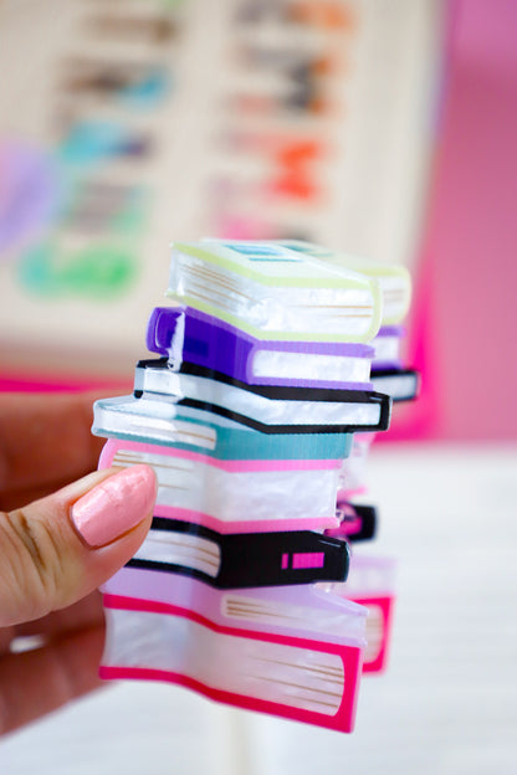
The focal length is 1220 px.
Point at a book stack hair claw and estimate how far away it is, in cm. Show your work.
Pixel: (261, 477)
Endpoints: (242, 704), (280, 242)
Apparent size = sqrt((280 - 242)^2 + (704 - 242)^2) = 464 px
True size ≈ 6.8 cm
Depth = focal length * true size / apparent size = 1220 * 6.8 / 464 = 17.9 cm
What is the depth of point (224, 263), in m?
0.17
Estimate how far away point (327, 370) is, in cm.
17.4
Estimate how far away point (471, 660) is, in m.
0.24
